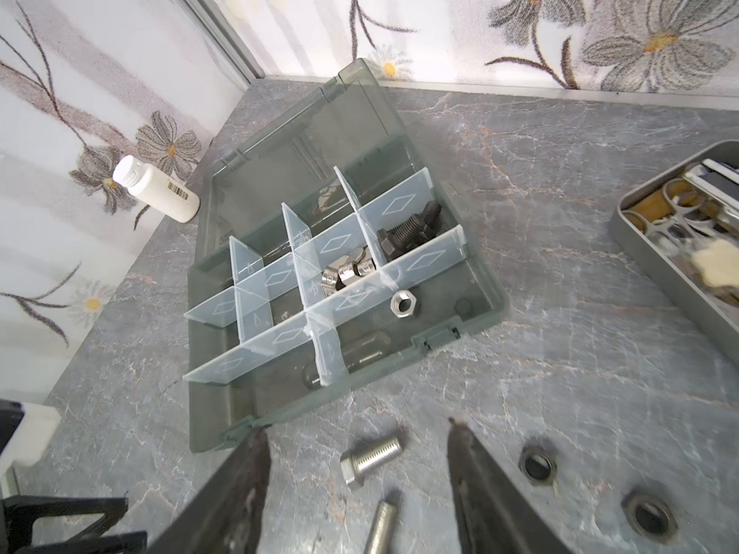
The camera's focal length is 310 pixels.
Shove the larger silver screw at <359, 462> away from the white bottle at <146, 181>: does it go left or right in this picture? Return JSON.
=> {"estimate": "right"}
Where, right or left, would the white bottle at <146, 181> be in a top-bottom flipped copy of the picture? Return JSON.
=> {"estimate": "left"}
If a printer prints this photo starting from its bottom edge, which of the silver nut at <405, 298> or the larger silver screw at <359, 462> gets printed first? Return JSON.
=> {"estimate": "the larger silver screw"}
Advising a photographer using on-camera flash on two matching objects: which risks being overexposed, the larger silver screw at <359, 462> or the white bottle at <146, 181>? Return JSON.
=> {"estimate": "the larger silver screw"}
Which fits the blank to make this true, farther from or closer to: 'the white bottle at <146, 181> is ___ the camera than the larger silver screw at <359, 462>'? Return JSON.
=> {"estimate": "farther from"}
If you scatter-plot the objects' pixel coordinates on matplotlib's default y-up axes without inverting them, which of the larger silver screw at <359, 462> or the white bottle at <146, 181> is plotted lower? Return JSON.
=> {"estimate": "the white bottle"}
